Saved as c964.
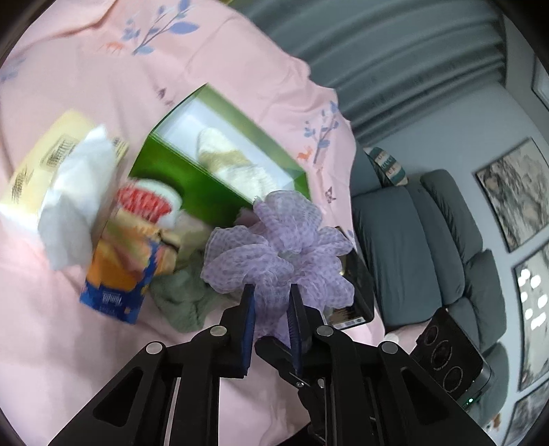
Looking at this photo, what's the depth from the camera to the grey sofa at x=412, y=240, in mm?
831 millimetres.
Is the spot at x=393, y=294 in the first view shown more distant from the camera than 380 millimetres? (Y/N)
Y.
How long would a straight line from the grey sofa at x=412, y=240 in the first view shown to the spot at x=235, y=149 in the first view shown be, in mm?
875 millimetres.
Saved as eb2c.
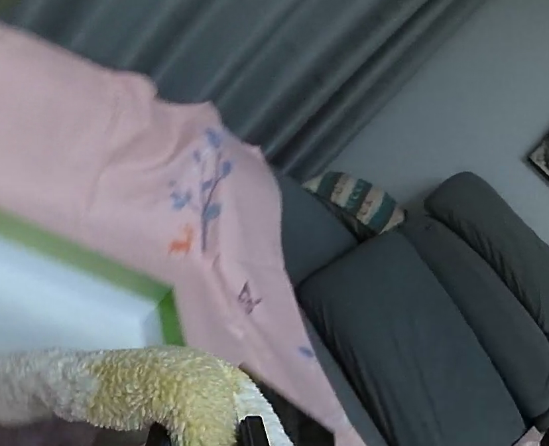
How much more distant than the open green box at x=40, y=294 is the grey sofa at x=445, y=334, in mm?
545 millimetres.
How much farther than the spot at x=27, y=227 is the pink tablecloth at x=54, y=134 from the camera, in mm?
160 millimetres.
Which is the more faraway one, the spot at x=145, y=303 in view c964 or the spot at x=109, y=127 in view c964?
The spot at x=109, y=127 in view c964.
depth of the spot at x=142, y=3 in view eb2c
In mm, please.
879 millimetres.
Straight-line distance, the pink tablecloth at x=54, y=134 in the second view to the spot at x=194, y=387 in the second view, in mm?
546 millimetres.
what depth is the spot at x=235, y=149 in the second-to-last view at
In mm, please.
347 millimetres.
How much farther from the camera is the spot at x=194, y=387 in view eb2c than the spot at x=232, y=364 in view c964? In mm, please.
43 millimetres.
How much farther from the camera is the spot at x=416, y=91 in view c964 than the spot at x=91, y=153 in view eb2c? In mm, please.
377 millimetres.
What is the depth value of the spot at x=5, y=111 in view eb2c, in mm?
463 millimetres.
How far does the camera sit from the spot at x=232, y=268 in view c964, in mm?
125 millimetres.
